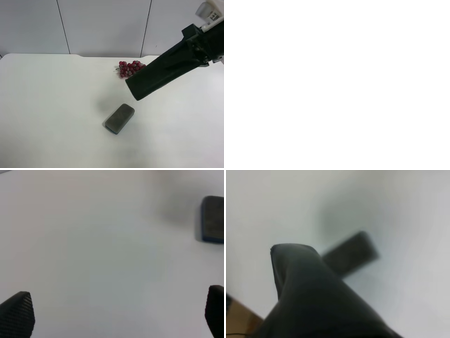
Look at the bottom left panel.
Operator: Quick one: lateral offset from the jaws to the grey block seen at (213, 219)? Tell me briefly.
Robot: Approximately 20.5 cm to the right.
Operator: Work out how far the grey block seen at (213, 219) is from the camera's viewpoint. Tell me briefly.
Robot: Approximately 43.8 cm.
